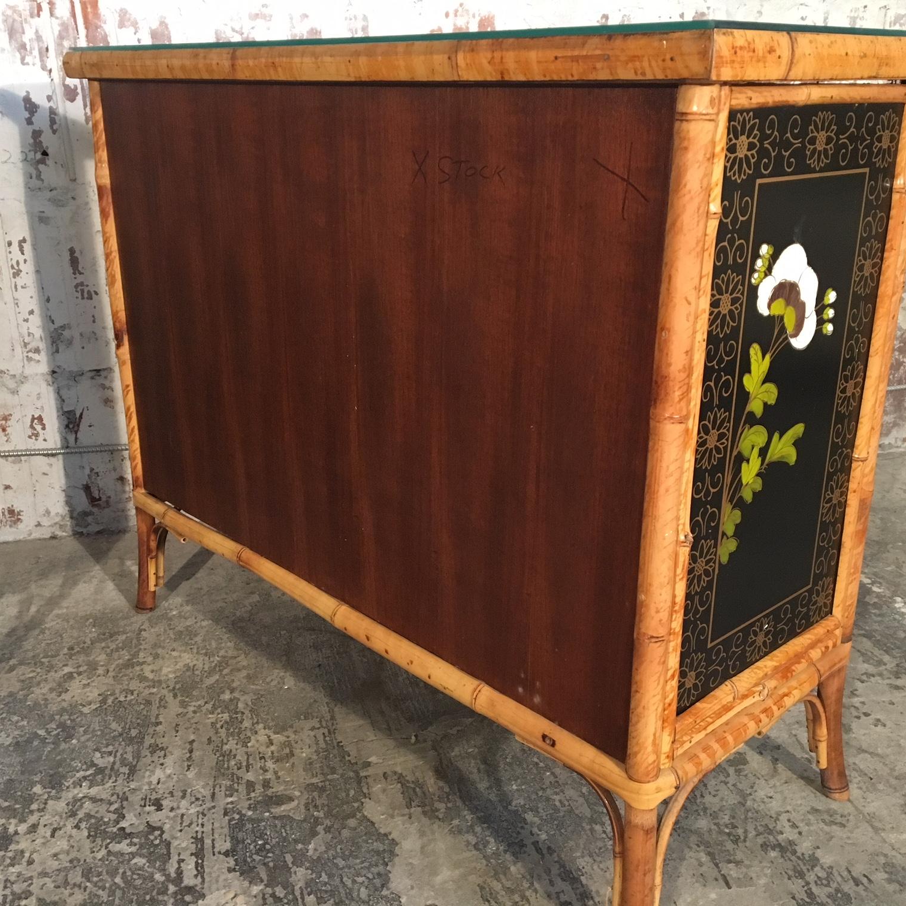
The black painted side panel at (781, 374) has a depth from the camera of one hundred forty-one centimetres.
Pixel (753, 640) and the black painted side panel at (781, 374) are twenty-eight centimetres apart.
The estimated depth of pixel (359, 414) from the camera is one hundred fifty-nine centimetres.
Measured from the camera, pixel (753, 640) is one hundred fifty-two centimetres away.
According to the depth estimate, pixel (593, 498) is one hundred thirty-six centimetres from the camera.
